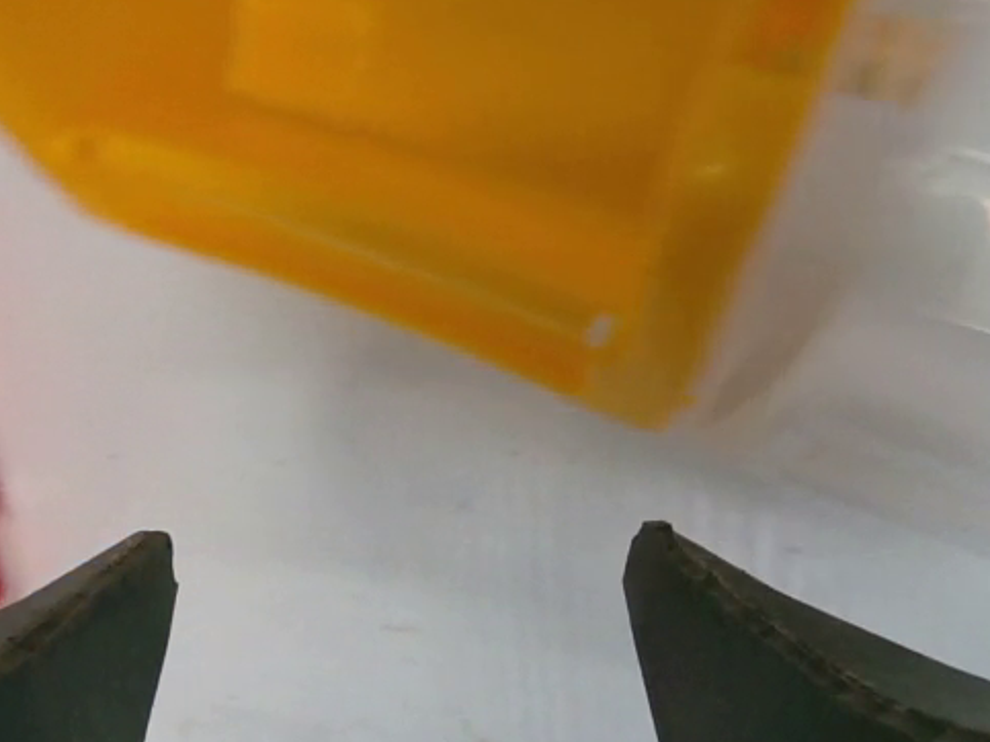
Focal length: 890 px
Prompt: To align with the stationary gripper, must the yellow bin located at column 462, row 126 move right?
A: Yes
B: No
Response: B

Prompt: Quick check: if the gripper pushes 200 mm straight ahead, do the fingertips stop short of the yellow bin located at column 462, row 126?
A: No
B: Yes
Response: A

